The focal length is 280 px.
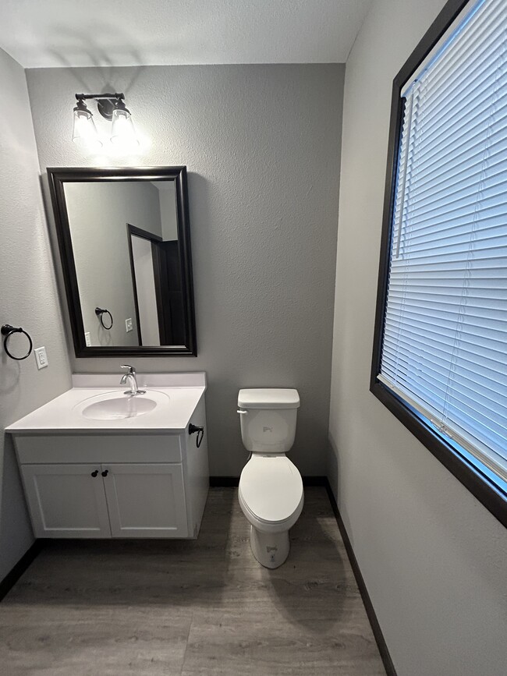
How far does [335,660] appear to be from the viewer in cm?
110

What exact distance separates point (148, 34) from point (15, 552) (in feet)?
8.49

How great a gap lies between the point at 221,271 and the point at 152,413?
0.90 meters

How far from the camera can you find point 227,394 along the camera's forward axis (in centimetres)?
190

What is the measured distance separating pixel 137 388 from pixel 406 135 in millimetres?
1785

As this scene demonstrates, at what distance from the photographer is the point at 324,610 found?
1.27m

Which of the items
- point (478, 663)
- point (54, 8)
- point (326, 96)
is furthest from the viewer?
point (326, 96)

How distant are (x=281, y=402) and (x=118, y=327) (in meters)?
1.12

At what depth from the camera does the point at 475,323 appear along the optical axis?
25.6 inches

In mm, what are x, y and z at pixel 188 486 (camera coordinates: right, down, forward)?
(-327, 745, 1432)

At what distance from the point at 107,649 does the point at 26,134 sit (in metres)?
2.46

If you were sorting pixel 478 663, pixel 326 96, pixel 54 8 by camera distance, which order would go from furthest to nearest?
pixel 326 96 > pixel 54 8 > pixel 478 663

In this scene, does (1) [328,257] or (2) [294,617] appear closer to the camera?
(2) [294,617]

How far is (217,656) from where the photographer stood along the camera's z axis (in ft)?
3.68

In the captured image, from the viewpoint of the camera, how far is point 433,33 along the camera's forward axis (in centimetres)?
76

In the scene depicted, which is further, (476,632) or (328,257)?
(328,257)

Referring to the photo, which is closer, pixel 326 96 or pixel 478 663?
pixel 478 663

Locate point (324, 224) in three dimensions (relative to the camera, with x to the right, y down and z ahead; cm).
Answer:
(42, -68, 169)

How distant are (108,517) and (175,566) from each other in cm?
43

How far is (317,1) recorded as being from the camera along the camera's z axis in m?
1.19

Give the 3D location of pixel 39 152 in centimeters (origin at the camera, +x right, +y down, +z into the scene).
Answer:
(-120, -104, 160)

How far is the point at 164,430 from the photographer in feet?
4.37

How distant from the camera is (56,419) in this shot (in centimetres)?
144
